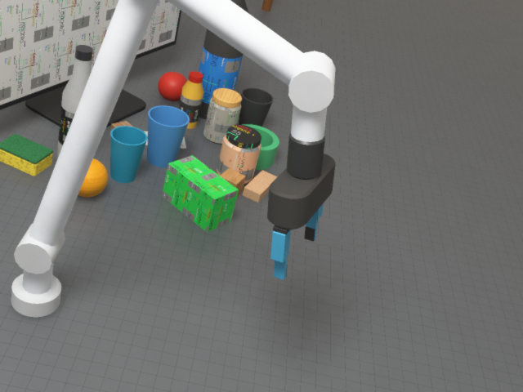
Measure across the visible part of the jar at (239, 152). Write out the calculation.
Physical span ~ 9.1 cm
Opposite edges: (235, 170), (246, 126)
Span in pixels = sqrt((246 - 235)**2 + (170 - 126)**2) = 45 px
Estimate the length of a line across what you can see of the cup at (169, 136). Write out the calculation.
Physical span ~ 6.8 cm
Opposite edges: (148, 135), (183, 137)
Span in pixels = sqrt((183 - 148)**2 + (137 - 135)**2) = 35 px
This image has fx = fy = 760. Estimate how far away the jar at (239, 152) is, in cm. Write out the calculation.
Distance = focal length * physical span / span in pixels = 760 * 9.1 / 45 = 153.7 cm
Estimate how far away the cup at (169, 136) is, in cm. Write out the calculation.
Distance = focal length * physical span / span in pixels = 760 * 6.8 / 35 = 147.7 cm
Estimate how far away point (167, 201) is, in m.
1.412
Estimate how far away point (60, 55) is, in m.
1.467
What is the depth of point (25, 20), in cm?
134.3
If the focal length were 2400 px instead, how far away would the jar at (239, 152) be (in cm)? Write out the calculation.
Distance = focal length * physical span / span in pixels = 2400 * 9.1 / 45 = 485.3 cm
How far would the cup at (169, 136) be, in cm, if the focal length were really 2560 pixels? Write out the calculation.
Distance = focal length * physical span / span in pixels = 2560 * 6.8 / 35 = 497.4 cm
